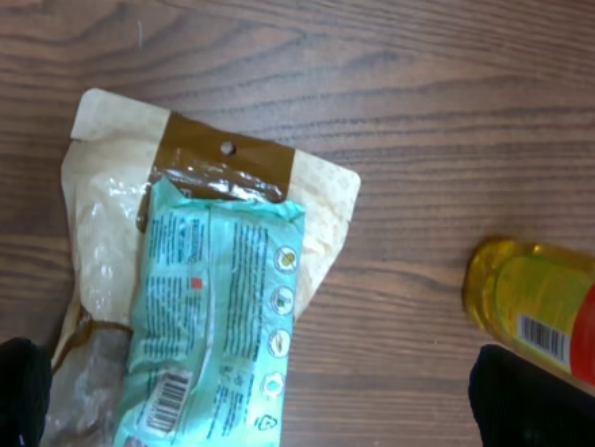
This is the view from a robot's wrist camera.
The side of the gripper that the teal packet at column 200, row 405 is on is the left.
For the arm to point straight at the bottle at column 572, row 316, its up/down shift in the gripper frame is 7 centimetres down.
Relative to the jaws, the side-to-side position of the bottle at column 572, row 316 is 16 centimetres right.
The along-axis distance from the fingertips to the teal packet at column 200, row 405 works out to 7 centimetres.
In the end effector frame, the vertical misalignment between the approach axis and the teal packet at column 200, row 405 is 9 centimetres down.
